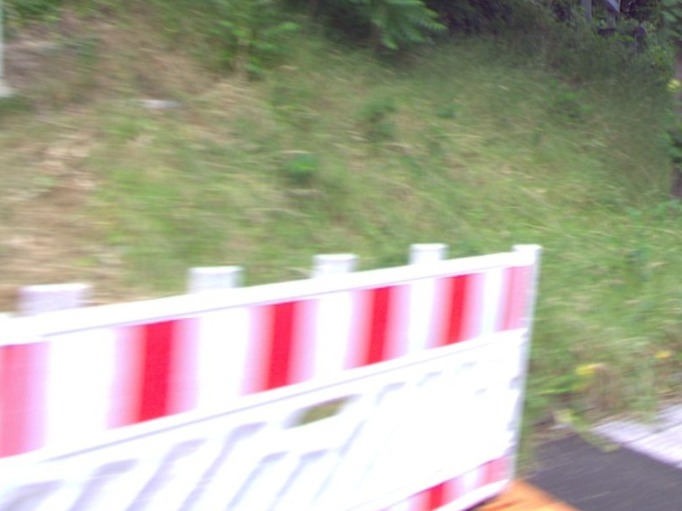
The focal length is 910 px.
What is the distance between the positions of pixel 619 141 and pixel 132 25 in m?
5.60

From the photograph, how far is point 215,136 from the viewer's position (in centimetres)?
711

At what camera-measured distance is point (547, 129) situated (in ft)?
30.7

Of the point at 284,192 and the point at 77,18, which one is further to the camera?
the point at 77,18

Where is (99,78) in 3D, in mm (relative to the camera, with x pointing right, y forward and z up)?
(-1899, 7514, 1372)

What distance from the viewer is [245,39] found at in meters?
8.02

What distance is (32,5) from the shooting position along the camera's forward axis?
813cm

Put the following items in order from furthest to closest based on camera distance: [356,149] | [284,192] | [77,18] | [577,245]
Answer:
1. [77,18]
2. [356,149]
3. [577,245]
4. [284,192]

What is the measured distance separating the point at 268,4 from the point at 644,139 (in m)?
4.72

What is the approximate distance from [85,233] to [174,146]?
44.6 inches

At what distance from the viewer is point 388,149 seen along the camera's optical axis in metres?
7.81

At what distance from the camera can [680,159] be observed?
8.55 metres

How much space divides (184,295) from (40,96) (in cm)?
287

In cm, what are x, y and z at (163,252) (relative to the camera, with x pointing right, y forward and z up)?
(-100, 546, 3)

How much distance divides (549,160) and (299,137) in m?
2.74

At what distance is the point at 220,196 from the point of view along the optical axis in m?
5.75

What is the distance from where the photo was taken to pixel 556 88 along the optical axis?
10342 millimetres

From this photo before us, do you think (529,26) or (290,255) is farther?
(529,26)

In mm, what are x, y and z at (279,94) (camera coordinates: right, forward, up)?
(-508, 7768, 1317)

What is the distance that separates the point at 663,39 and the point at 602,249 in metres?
2.79

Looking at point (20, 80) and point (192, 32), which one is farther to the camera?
point (192, 32)

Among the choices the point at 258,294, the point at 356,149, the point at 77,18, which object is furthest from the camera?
the point at 77,18

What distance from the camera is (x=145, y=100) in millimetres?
7233
